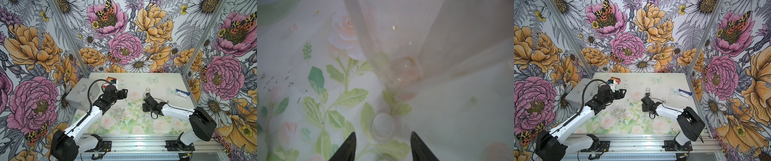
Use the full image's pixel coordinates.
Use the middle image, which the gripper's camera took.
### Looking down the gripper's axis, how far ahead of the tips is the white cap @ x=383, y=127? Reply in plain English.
1.5 in ahead.

